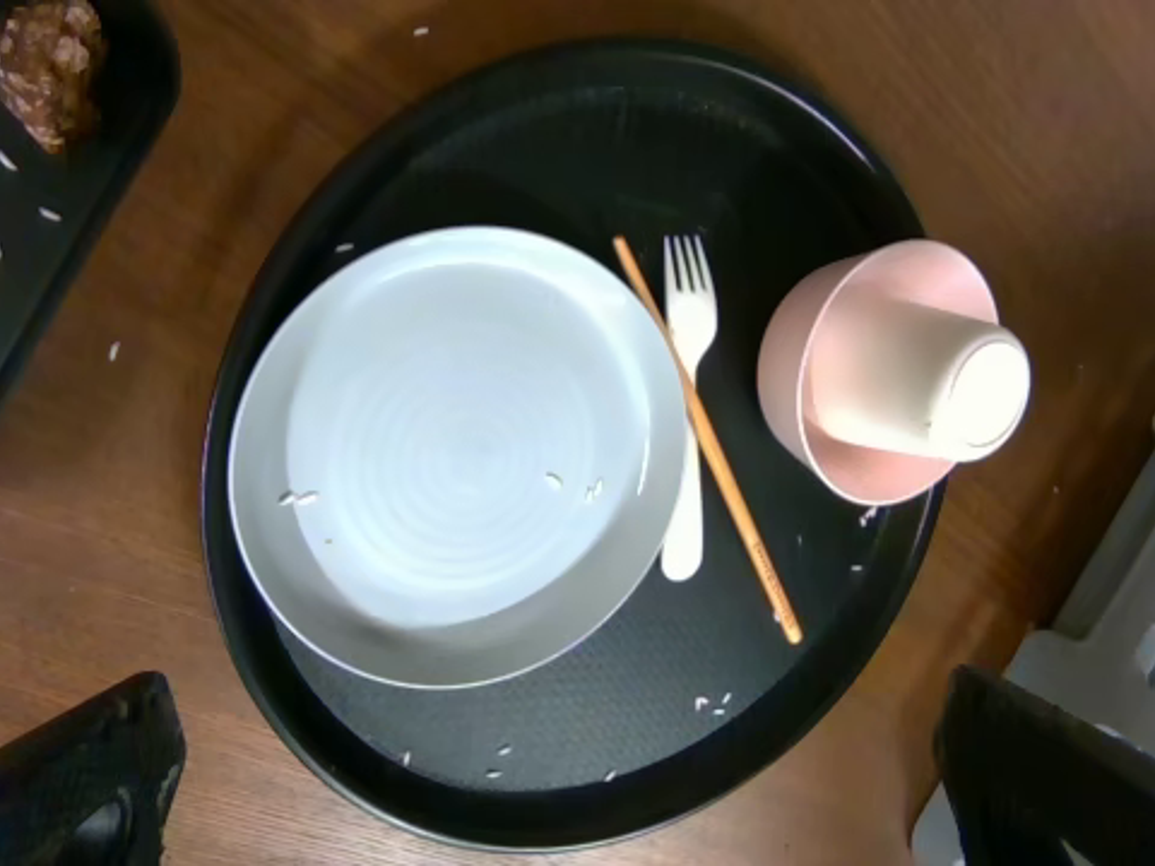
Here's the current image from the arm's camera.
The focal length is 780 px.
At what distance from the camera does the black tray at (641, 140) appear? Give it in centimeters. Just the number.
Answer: 32.5
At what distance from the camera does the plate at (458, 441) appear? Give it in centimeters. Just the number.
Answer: 32.2
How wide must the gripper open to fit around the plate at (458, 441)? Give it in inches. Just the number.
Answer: 7.3
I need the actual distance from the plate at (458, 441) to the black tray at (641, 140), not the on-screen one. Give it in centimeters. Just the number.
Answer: 14.6
